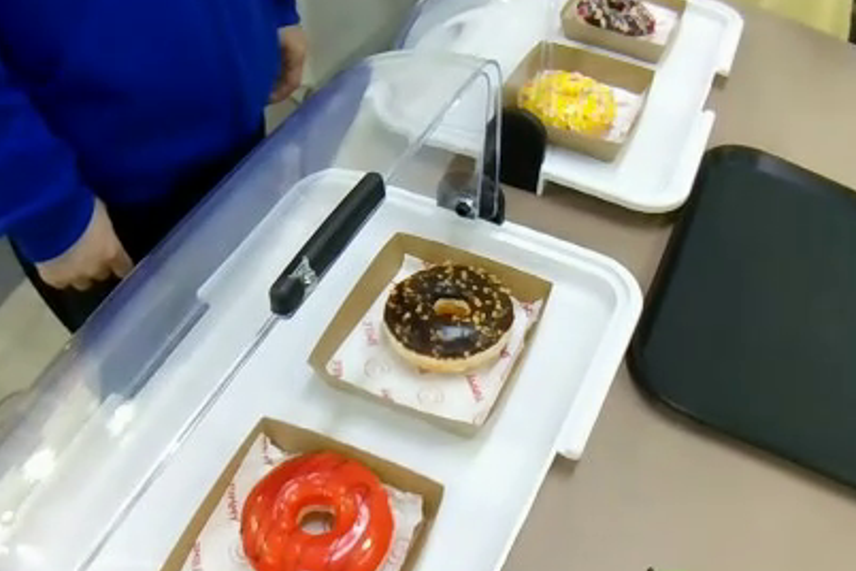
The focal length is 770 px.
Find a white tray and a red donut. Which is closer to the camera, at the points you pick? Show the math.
White tray: at (652, 177), depth: about 66.6 cm
Red donut: at (316, 567), depth: about 43.0 cm
Depths: 43.0 < 66.6
Closer to the camera: red donut
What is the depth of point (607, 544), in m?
0.47
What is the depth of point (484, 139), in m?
0.53
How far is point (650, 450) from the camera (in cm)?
50.7
